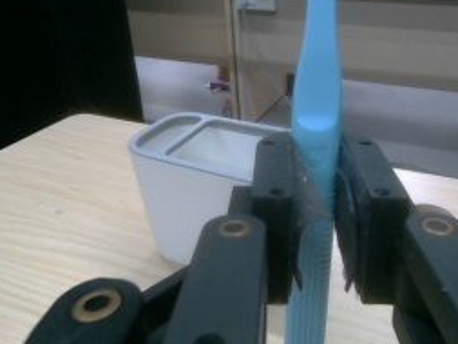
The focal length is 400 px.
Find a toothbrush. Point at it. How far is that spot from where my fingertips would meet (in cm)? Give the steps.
Where the fingertips would meet: at (309, 162), depth ≈ 11.2 cm
Toothbrush: at (317, 98), depth ≈ 9.5 cm
Forward = object depth - fingertip depth = 9.5 - 11.2 = -1.7 cm
Right of the fingertips ≈ 0.1 cm
Down from the fingertips ≈ -1.6 cm
Distance = √(forward² + right² + down²) = √((-1.7)² + 0.1² + (-1.6)²) = 2.3 cm
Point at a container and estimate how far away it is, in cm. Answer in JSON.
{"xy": [192, 147], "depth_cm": 32.8}
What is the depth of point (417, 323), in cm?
7.1
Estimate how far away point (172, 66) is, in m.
2.899
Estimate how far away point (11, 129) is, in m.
1.304
